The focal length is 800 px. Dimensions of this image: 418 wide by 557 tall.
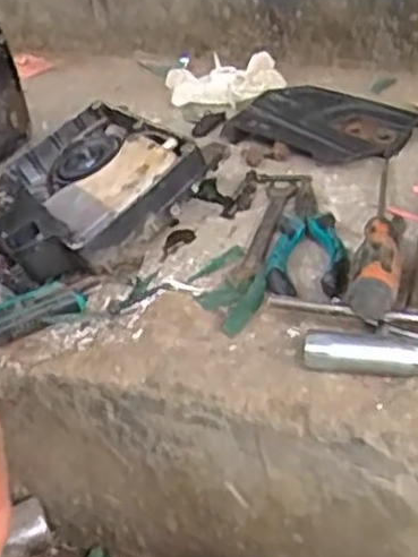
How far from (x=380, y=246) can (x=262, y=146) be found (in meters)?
0.283

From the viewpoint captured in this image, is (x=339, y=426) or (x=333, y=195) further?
(x=333, y=195)

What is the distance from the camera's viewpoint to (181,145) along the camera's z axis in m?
0.645

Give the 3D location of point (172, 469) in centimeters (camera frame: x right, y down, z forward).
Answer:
(-2.3, 12.4, 53.8)

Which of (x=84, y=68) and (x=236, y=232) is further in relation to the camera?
(x=84, y=68)

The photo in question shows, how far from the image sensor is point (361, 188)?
66.9cm

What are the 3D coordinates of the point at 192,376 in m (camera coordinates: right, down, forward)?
(-0.010, 0.060, 0.501)

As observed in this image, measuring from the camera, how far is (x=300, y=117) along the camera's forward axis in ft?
2.476

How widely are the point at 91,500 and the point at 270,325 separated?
196mm

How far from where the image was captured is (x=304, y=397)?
0.464 m

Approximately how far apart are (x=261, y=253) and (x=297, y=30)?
43.2 centimetres

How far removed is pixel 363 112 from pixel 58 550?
46.0cm

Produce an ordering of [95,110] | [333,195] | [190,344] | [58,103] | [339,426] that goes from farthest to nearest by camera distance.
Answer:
[58,103], [95,110], [333,195], [190,344], [339,426]

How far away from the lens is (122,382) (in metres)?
0.524

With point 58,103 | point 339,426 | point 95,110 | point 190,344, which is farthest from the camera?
point 58,103

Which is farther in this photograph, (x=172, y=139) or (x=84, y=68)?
(x=84, y=68)

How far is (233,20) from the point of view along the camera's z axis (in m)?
0.968

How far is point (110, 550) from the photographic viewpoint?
628mm

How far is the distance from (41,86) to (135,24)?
0.158m

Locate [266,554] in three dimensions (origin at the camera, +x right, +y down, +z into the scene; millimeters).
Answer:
(38, 179, 540)

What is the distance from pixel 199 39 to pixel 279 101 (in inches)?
10.45

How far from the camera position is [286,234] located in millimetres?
590

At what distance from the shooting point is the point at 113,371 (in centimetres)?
53.0
